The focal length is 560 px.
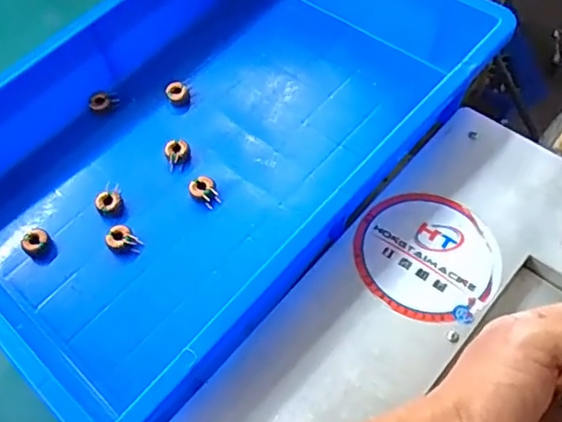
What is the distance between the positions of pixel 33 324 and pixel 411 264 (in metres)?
0.284

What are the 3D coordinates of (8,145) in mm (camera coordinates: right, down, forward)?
(-236, -57, 462)

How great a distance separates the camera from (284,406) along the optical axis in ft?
1.138

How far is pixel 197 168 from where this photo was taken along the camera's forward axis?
48.4 cm

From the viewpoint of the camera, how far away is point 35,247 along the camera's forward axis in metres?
0.428

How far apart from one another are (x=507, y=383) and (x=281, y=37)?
1.299ft

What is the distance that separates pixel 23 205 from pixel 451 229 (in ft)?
1.123

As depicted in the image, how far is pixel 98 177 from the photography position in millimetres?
467

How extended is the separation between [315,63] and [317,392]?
324mm

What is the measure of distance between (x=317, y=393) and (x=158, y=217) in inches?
7.58

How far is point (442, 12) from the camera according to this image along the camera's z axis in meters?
0.492

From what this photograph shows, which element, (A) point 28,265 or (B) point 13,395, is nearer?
(B) point 13,395

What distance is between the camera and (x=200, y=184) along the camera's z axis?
461 mm

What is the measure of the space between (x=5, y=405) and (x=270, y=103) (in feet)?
1.102

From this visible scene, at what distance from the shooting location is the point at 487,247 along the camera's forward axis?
0.404 meters

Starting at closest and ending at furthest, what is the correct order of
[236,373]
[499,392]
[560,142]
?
[499,392], [236,373], [560,142]

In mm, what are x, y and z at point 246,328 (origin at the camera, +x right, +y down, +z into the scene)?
(-24, 79, 372)

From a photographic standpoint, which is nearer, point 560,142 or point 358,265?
point 358,265

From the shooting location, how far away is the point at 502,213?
1.375ft

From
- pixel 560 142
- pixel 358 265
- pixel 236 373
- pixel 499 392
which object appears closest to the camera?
pixel 499 392

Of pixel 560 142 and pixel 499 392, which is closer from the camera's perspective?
pixel 499 392

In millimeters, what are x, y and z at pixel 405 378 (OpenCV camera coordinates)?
(77, 104, 358)

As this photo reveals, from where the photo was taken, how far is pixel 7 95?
437mm
